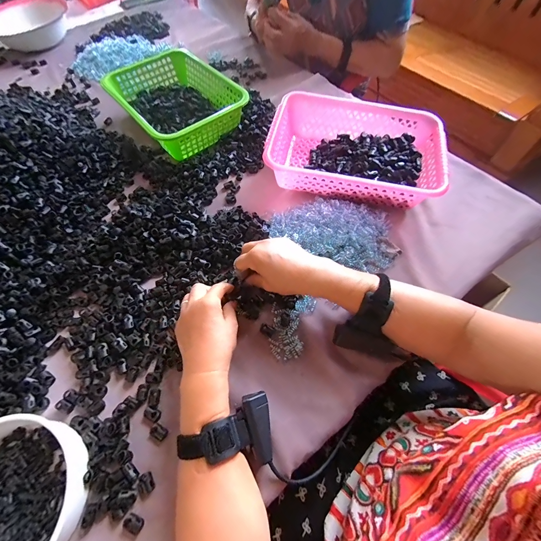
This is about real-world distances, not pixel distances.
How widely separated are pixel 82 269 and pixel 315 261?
1.209 feet

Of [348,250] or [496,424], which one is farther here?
[348,250]

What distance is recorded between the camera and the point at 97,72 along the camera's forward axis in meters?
0.757

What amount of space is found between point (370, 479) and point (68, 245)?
560 millimetres

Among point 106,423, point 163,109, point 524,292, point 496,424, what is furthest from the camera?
point 524,292

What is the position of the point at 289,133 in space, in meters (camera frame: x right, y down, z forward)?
(0.041, -0.289, 0.566)

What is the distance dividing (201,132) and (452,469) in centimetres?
63.0

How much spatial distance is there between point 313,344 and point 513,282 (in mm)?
1285

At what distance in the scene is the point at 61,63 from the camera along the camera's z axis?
798 mm

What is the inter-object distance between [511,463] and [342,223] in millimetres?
347

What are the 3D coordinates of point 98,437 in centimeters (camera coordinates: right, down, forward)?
(-21.0, 20.3, 32.6)

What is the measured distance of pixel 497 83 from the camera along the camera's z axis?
1.039 m

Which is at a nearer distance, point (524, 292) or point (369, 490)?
point (369, 490)

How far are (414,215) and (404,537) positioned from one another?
452 mm

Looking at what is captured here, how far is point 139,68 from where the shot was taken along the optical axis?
63.9 centimetres

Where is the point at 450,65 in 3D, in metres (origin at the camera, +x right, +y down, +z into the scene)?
(0.785, -0.897, 1.168)

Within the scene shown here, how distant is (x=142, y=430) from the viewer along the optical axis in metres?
0.331

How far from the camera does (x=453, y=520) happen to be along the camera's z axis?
21.3 centimetres

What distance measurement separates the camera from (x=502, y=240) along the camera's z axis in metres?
0.457

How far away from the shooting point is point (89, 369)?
14.34 inches

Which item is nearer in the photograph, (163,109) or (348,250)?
(348,250)

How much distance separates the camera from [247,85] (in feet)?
2.457

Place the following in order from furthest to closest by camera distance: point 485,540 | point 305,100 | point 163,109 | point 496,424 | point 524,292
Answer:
1. point 524,292
2. point 163,109
3. point 305,100
4. point 496,424
5. point 485,540
